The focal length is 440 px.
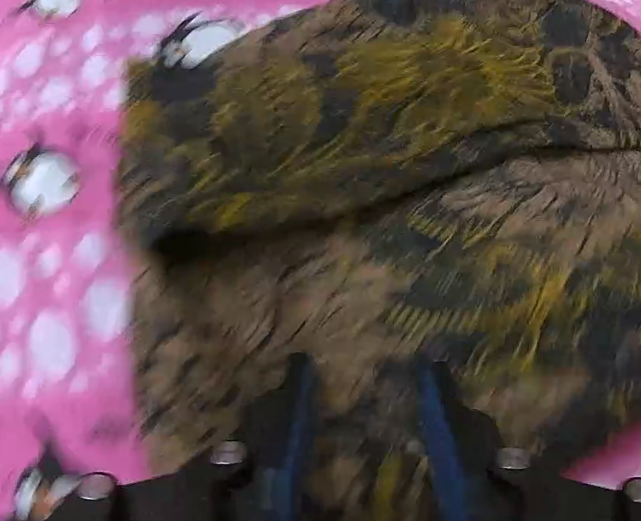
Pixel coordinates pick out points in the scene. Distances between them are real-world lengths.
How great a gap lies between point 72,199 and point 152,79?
6.9 centimetres

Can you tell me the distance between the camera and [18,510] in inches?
3.96

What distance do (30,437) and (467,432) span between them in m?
0.131

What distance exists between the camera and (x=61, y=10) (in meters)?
0.194

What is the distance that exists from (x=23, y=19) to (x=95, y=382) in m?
0.216

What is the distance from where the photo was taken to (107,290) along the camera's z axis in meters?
0.149

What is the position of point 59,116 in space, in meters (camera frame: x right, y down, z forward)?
(-0.131, -0.071, 0.185)

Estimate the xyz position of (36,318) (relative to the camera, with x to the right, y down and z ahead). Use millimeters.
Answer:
(-103, 20, 136)

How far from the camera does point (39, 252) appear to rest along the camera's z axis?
152 mm

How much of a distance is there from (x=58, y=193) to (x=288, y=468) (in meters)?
0.157

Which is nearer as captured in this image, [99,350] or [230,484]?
[230,484]

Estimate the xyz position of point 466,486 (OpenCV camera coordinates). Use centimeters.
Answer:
(2.6, 4.1, 7.1)

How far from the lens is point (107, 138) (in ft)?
0.610

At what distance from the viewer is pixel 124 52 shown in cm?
20.0

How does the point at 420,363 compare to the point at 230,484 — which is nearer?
the point at 230,484

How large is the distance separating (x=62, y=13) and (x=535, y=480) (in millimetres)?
291

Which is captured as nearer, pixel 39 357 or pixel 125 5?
pixel 39 357

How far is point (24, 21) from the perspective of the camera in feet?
0.620

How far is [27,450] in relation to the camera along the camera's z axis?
111 millimetres

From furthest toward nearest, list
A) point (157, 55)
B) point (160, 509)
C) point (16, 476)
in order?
point (157, 55) → point (16, 476) → point (160, 509)

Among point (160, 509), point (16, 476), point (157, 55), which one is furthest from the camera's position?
point (157, 55)

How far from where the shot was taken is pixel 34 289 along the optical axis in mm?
143

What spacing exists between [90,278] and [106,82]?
109 mm
